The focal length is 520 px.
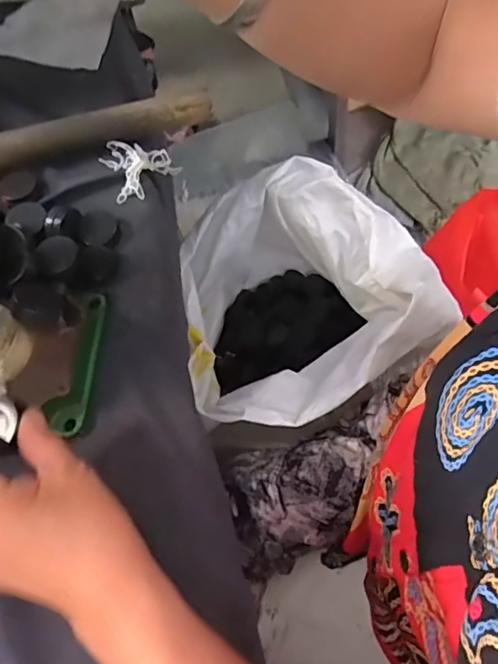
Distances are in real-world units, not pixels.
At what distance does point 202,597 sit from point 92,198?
342 millimetres

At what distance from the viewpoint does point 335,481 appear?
443mm

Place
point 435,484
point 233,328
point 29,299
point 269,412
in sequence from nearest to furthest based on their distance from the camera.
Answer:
point 435,484 < point 29,299 < point 269,412 < point 233,328

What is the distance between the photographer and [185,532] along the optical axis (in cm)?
34.8

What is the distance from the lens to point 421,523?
32.5cm

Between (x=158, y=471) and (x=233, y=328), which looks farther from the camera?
(x=233, y=328)

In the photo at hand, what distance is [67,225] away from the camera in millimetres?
454

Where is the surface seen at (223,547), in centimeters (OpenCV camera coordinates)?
(-1.5, 14.3, 34.3)

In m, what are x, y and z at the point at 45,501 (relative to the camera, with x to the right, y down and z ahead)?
(-0.102, 0.088, 0.276)

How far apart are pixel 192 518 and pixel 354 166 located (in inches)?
35.61

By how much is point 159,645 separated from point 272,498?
0.184 metres

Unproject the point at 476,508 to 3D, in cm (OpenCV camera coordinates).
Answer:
(12.5, 9.8, 27.3)

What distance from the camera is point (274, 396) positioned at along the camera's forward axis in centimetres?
46.7

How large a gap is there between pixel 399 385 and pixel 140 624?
0.328 meters

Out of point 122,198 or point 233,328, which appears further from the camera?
point 233,328

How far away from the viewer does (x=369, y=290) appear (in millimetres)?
601

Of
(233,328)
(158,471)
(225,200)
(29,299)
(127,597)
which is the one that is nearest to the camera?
(127,597)

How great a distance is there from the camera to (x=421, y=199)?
1.024 m

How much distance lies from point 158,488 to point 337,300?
40.4 centimetres

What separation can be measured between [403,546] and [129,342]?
25.2 centimetres

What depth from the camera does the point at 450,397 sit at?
29.9cm

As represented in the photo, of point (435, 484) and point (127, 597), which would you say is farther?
point (435, 484)

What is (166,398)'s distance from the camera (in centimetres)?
39.5
